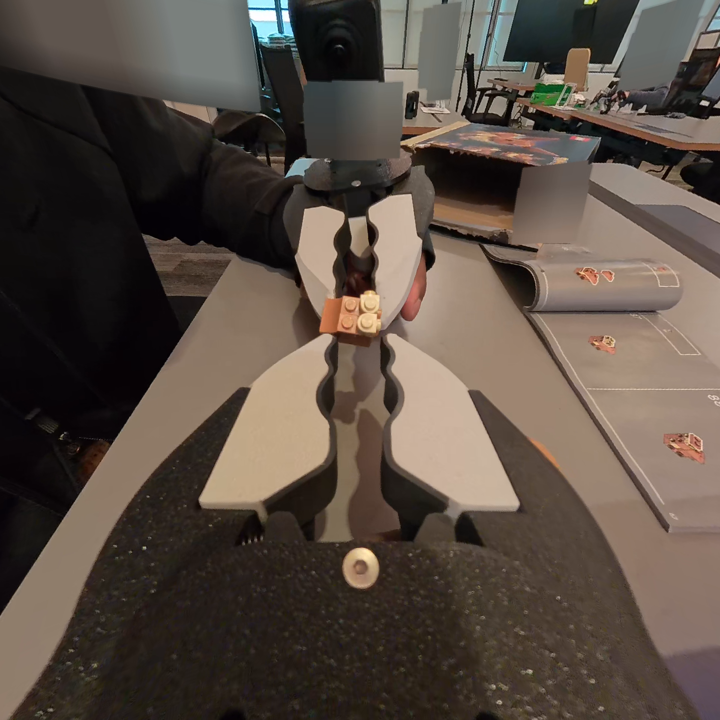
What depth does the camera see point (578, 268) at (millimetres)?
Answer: 278
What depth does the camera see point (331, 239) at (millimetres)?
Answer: 172
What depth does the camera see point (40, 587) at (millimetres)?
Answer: 141
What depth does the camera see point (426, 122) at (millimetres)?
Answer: 1657
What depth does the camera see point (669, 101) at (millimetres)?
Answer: 2526
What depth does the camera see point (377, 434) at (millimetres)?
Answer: 201
